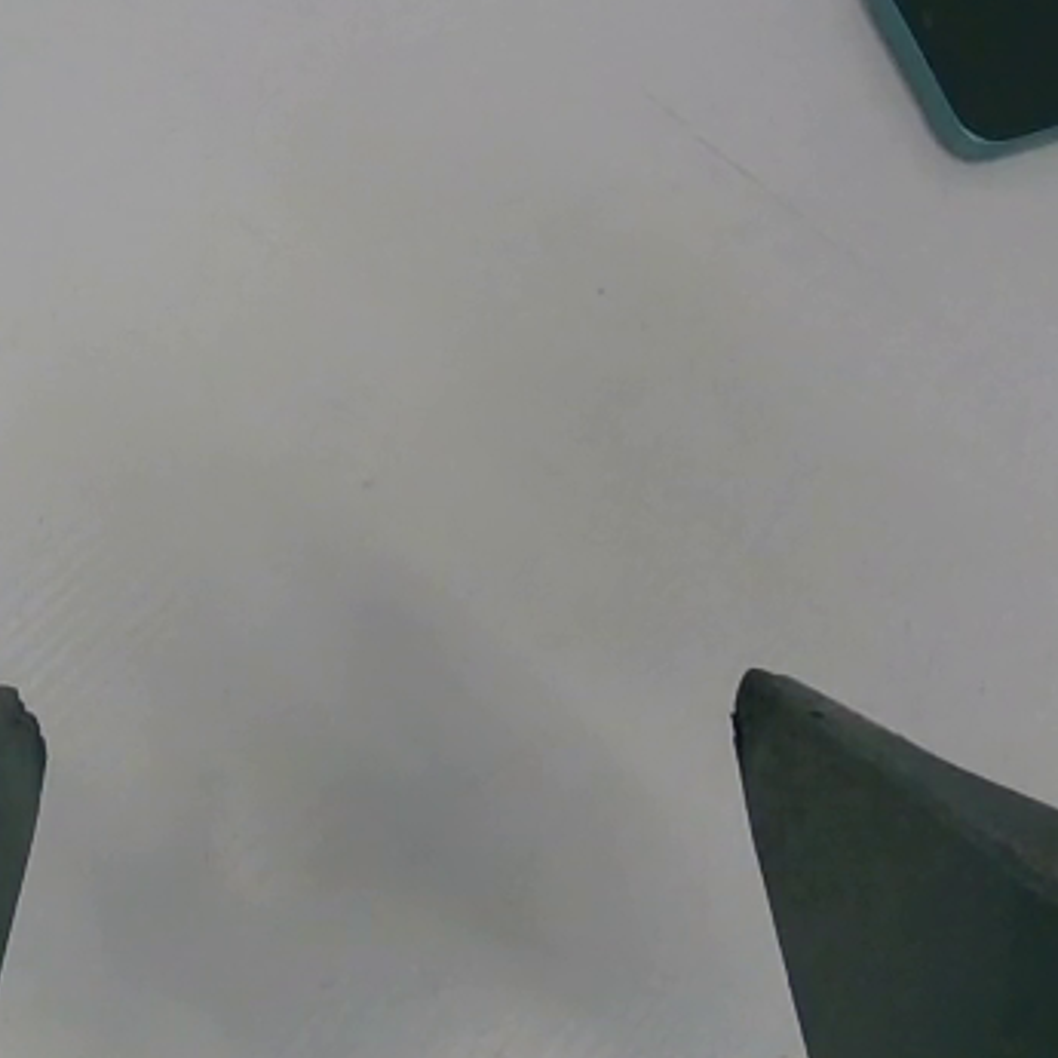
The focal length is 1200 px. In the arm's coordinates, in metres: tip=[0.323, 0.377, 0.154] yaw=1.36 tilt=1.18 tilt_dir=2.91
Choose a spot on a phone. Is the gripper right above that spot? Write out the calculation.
Phone: at (1047, 23)
Where the gripper would land: (368, 817)
Gap right in the image ≈ 0.195 m
Gap up in the image ≈ 0.223 m
Image right, in the arm's axes = (cos(yaw), sin(yaw)) = (cos(1.36), sin(1.36)) = (0.209, 0.978)
Image up, in the arm's axes = (-sin(yaw), cos(yaw)) = (-0.978, 0.209)
Move = gap right * image right + gap up * image up = 0.195 * (0.209, 0.978) + 0.223 * (-0.978, 0.209) = (-0.177, 0.237) m
New position = tip + move = (0.323, 0.377) + (-0.177, 0.237) = (0.146, 0.614) m
Distance to move = sqrt((-0.177)^2 + 0.237^2) = 0.296 m
Lined up (within 0.02 m)? 0.296 >= 0.02, so no
